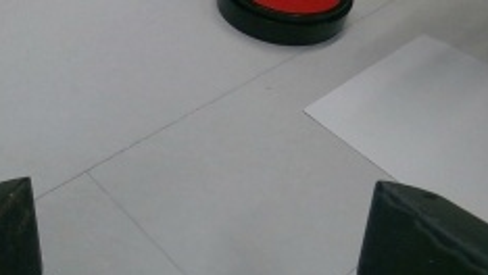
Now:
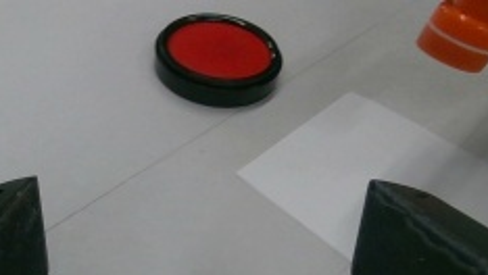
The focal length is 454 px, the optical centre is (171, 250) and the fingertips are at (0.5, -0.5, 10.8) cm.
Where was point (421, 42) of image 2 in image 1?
out of view
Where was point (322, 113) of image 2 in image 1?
[394, 54]
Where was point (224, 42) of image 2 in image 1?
out of view
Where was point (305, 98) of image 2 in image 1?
[377, 38]
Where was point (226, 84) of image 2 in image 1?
[295, 19]
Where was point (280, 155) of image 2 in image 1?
[351, 93]
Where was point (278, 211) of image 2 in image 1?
[348, 148]
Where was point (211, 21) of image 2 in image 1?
out of view
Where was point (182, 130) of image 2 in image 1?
[246, 66]
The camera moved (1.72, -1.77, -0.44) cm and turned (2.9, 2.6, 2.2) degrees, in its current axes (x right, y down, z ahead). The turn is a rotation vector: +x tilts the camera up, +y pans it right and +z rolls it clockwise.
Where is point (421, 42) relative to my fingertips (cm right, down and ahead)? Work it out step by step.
Match in image 1: out of view, so can't triangulate
Estimated depth: about 16.5 cm
Right of the camera: about 9.2 cm
Down from the camera: about -7.7 cm
Offset = (right, down, depth) - fingertips = (9.2, -7.7, 16.5) - (0.5, -0.5, 10.8) = (8.7, -7.2, 5.7) cm
If I closed now, would that point be between the fingertips? no
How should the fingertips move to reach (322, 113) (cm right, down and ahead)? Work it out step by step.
Match in image 1: (394, 54)
Lens distortion: small
Without the rotation = (394, 54) rotated by (-2.9, -2.6, -2.2) degrees = (358, 77)
Shift in x = 358 - 322 = 36 px
Pixels from centre = 358 - 171 = 187 px
Depth = (focal length * move right - pixels from centre * move ahead) / shift = (454 * 1.72 - 187 * (-0.44)) / 36 = (780.88 - (-82.28)) / 36 = 863.16 / 36 = 24.0 cm
Right of the camera = (x - centre x) * depth / focal length = (322 - 171) * 24.0 / 454 = 8.0 cm
Down from the camera = (y - centre y) * depth / focal length = (113 - 250) * 24.0 / 454 = -7.2 cm
Offset = (right, down, depth) - fingertips = (8.0, -7.2, 24.0) - (0.5, -0.5, 10.8) = (7.5, -6.7, 13.2) cm
If I closed now, would that point be between the fingertips? no
